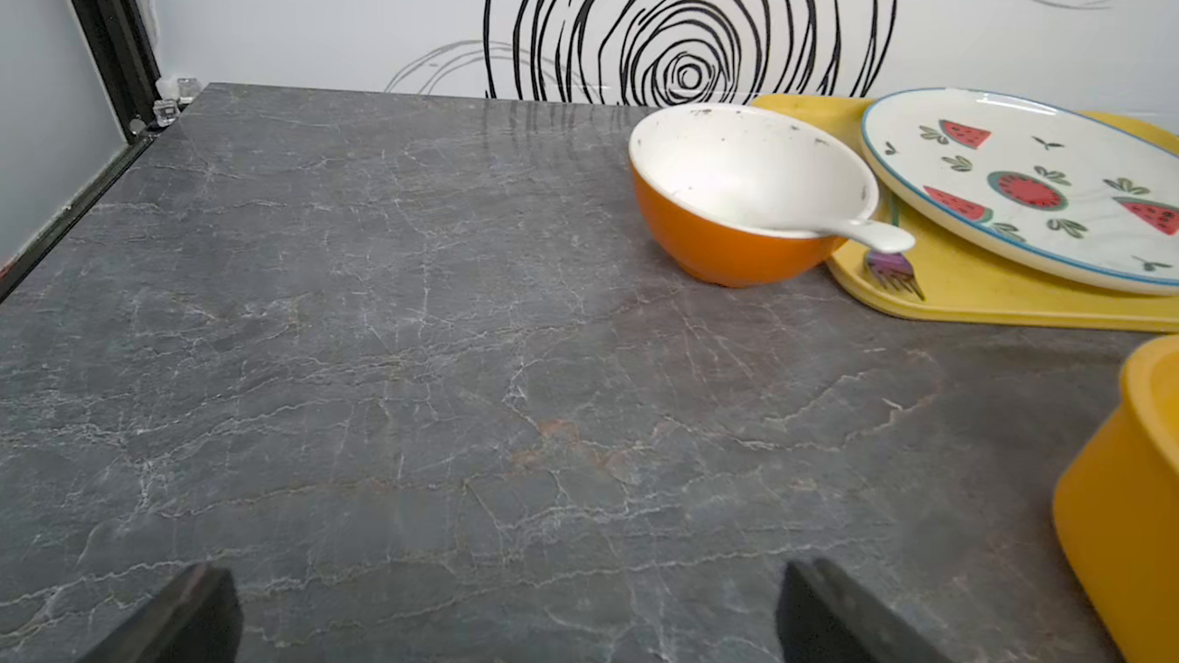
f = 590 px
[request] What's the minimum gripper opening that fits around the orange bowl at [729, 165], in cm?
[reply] ~11.6 cm
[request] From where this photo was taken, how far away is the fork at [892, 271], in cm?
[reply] ~30.8 cm
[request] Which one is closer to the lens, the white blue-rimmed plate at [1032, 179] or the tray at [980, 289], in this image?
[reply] the tray
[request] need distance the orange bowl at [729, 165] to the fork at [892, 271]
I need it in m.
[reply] ~0.098 m
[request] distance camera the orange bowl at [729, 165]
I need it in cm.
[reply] ~33.8 cm
